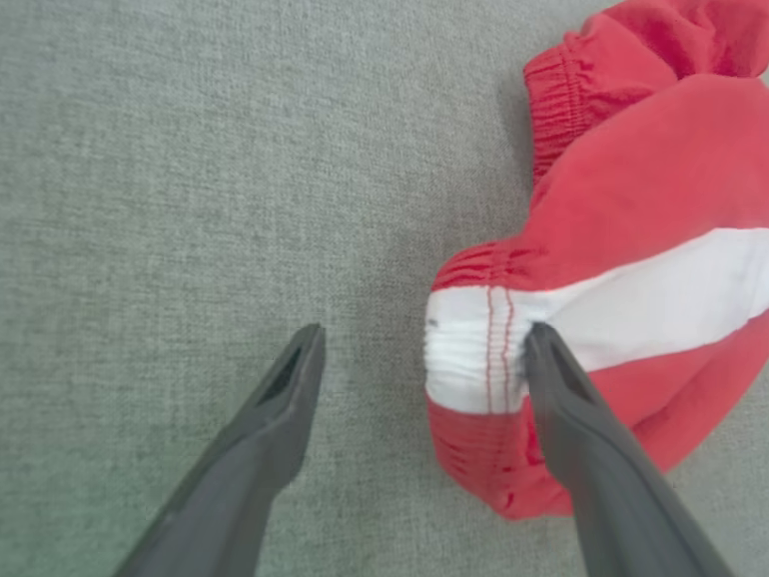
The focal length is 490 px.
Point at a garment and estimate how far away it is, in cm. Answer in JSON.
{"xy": [685, 222], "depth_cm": 15.1}
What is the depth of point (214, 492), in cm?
6.7
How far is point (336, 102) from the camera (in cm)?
14.8
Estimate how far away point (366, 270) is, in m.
0.137
